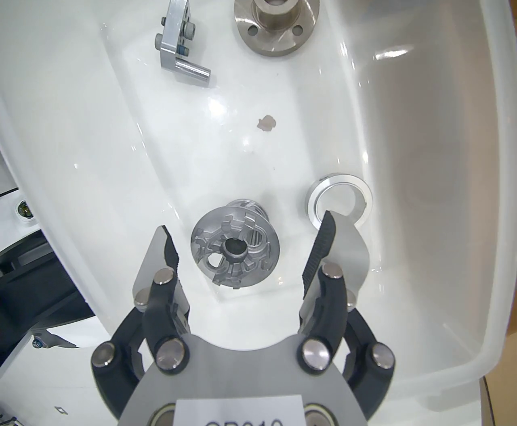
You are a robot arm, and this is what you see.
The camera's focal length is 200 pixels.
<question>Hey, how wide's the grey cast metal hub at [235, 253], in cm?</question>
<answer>around 5.8 centimetres</answer>
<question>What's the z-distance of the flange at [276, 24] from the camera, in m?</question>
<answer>around 0.119 metres</answer>
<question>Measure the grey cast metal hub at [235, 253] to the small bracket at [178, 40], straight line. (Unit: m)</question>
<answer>around 0.149 metres</answer>
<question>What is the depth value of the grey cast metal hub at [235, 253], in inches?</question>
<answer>around 5.2 inches</answer>
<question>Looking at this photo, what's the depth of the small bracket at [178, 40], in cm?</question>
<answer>around 12.3 centimetres</answer>
